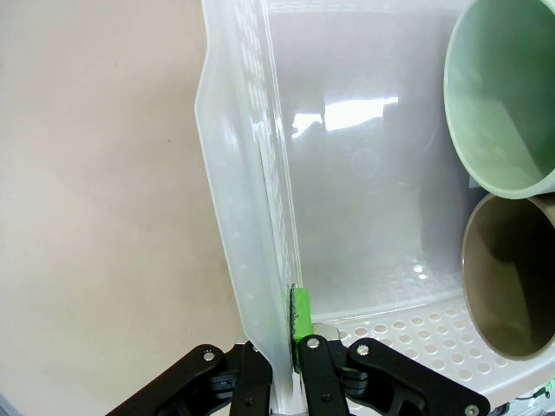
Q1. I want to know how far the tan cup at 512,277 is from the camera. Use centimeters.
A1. Approximately 16.5 cm

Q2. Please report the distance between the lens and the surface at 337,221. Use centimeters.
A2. Approximately 18.8 cm

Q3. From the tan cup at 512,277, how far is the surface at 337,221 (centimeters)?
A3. Approximately 12.8 cm

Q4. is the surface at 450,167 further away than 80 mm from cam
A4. Yep

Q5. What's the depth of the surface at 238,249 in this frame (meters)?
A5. Approximately 0.084 m

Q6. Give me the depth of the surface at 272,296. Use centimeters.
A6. Approximately 9.4 cm

